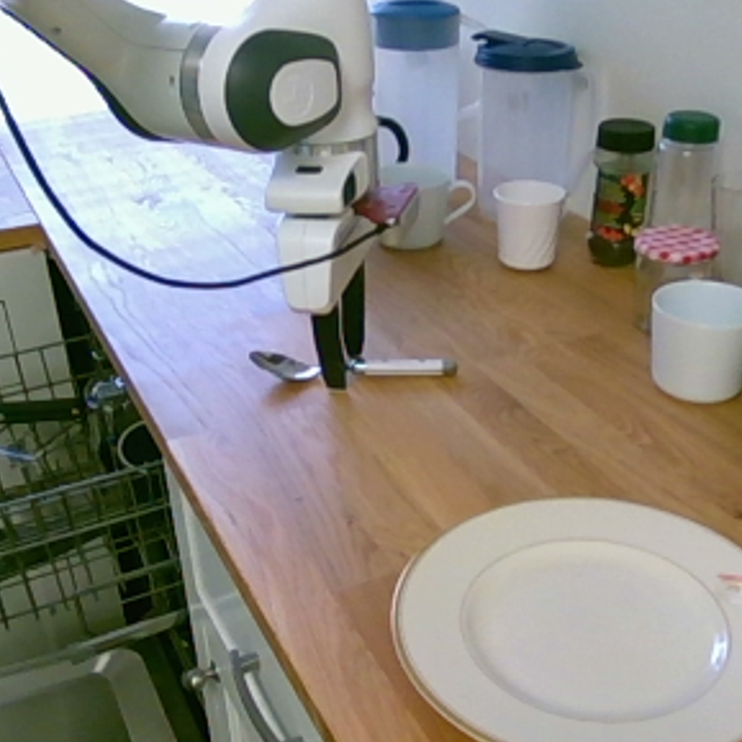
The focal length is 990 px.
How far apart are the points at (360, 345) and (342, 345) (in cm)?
9.1
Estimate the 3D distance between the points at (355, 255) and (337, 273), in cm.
5.8
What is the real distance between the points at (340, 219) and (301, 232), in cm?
3.3
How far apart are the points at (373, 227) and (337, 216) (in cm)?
14.5
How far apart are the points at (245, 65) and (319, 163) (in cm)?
12.2
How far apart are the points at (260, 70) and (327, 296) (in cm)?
18.1
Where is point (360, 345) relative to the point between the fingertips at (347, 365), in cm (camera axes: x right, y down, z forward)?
1.0, -2.3, 2.8
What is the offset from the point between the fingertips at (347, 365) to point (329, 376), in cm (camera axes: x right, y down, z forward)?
-1.2, 1.3, -4.4
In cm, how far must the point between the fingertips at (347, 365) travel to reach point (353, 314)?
5.3
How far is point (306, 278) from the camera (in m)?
0.798
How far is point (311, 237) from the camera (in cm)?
78.6
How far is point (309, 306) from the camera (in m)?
0.811
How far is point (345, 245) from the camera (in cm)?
84.7
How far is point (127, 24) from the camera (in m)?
0.739
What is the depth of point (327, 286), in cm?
79.9
